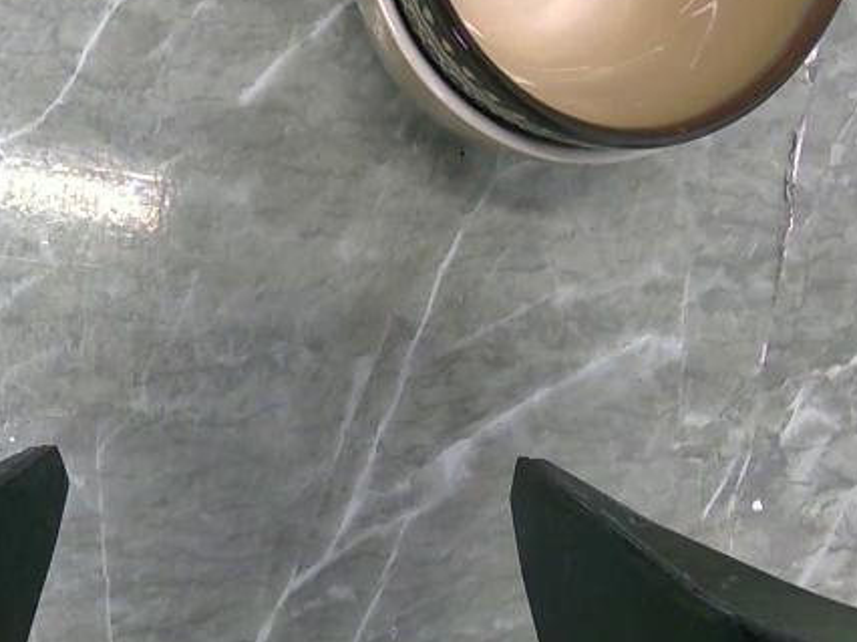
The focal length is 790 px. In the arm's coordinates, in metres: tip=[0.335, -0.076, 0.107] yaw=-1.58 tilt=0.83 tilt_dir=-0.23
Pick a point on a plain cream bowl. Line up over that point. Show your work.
Plain cream bowl: pixel (403, 59)
Where the gripper would land: (228, 410)
Gap right in the picture ~ 0.032 m
Gap up in the picture ~ 0.088 m
Picture right, in the arm's axes = (cos(yaw), sin(yaw)) = (cos(-1.58), sin(-1.58)) = (-0.009, -1.000)
Picture up, in the arm's axes = (-sin(yaw), cos(yaw)) = (1.000, -0.009)
Move = gap right * picture right + gap up * picture up = 0.032 * (-0.009, -1.000) + 0.088 * (1.000, -0.009) = (0.088, -0.033) m
Goal = tip + move = (0.335, -0.076) + (0.088, -0.033) = (0.423, -0.109) m
Length of the move = sqrt(0.088**2 + (-0.033)**2) = 0.094 m
Lined up before moving (within 0.02 m)? 0.094 >= 0.02, so no
